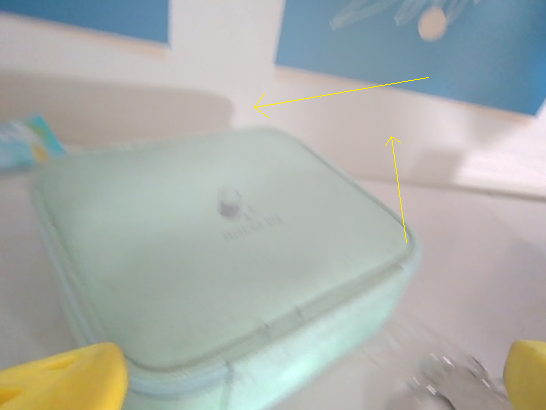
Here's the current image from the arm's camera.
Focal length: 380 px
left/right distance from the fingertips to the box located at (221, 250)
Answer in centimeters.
Measured sideways from the fingers, the position of the box located at (221, 250) is 6.2 centimetres left.
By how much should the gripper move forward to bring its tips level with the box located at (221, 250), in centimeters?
In the pointing direction, the distance still to close between the jaws and the box located at (221, 250) is 15.5 centimetres.
